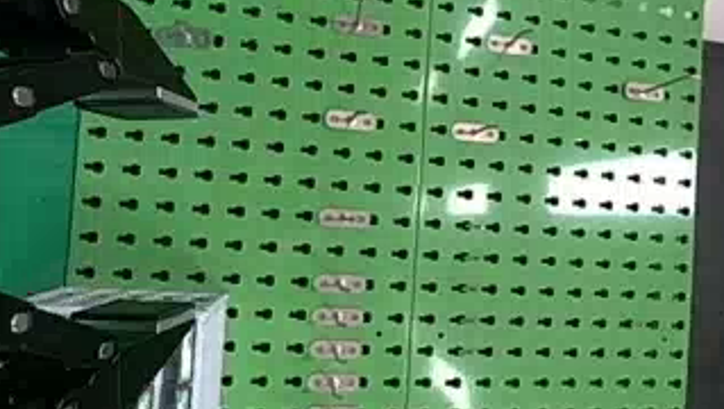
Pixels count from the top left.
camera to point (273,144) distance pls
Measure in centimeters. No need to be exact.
Around 77 centimeters
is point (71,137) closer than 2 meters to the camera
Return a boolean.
True
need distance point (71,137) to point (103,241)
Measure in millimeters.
Around 150 millimeters
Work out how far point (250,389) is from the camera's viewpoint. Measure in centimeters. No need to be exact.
Around 73 centimeters
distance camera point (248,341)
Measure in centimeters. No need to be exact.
Around 73 centimeters
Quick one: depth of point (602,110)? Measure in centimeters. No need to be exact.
Around 80 centimeters
